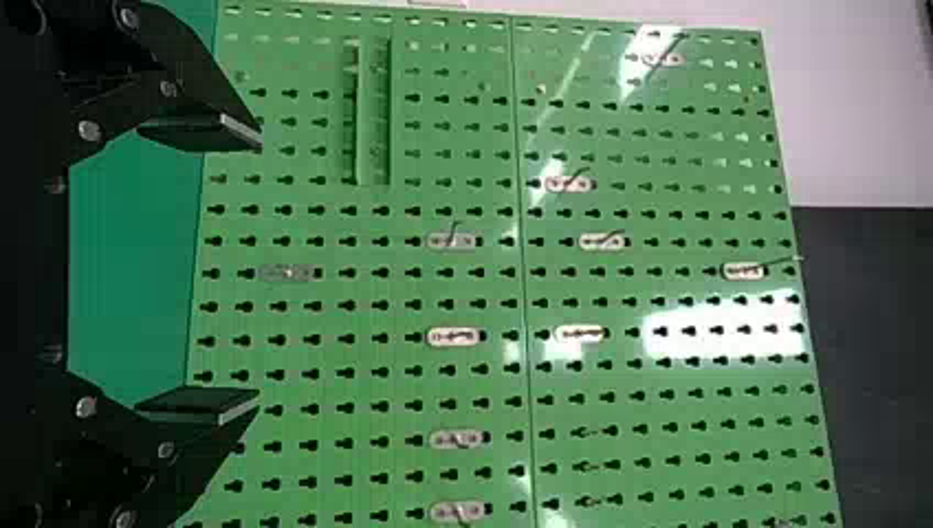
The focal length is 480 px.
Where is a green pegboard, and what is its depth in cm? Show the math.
Pixel: (430, 108)
Edge pixels: (199, 264), (795, 264)
Apparent size = 795 - 199 = 596 px
True size ≈ 109.5 cm
Distance = focal length * true size / apparent size = 480 * 109.5 / 596 = 88.2 cm
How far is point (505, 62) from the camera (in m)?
0.923
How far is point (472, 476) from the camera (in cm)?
77.4
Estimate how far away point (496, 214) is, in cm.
86.4
